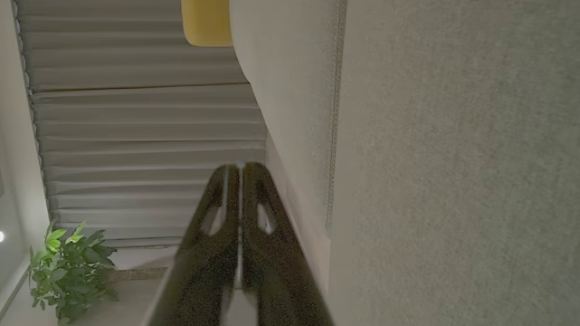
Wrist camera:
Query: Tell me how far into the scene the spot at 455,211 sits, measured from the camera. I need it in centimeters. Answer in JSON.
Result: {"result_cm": 22.1}
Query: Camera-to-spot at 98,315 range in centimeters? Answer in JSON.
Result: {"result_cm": 318.6}
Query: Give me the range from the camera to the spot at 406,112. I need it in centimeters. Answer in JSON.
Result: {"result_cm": 26.4}
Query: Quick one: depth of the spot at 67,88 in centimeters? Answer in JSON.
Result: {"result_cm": 338.8}
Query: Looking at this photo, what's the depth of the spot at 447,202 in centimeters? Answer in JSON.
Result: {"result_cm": 22.8}
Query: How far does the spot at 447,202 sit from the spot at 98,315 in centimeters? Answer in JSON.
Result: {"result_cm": 348.5}
